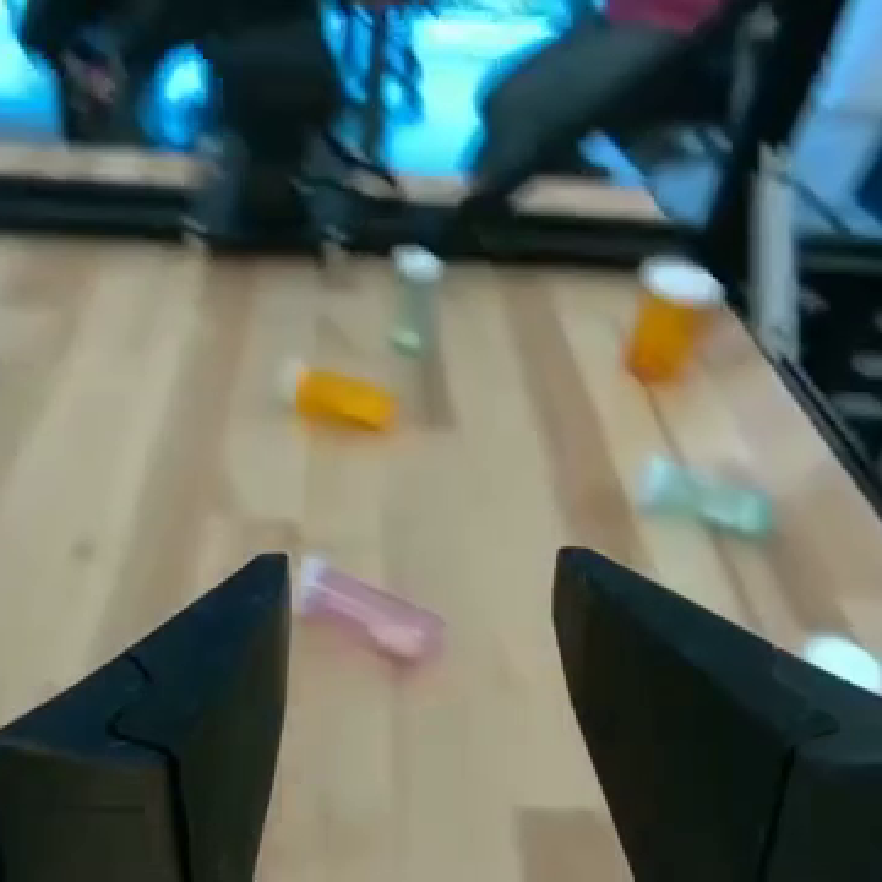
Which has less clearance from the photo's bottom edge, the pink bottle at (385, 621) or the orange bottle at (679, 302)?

The pink bottle.

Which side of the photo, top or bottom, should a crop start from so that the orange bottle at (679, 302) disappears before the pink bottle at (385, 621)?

Top.

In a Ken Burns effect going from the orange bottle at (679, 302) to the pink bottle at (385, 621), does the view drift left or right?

Left.

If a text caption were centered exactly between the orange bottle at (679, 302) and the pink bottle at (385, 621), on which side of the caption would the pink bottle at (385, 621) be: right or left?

Left.

